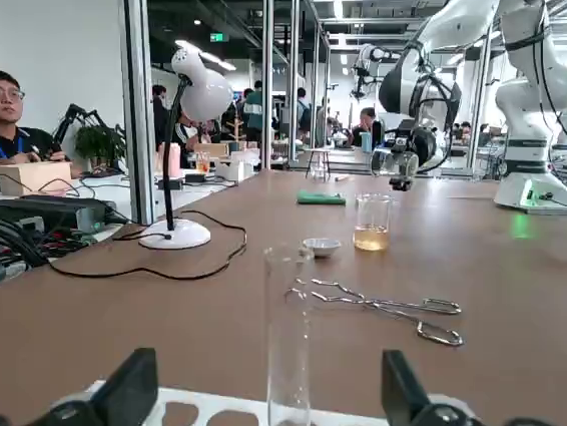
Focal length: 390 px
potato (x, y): Not visible.
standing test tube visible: YES.
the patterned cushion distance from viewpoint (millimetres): Not in this picture.
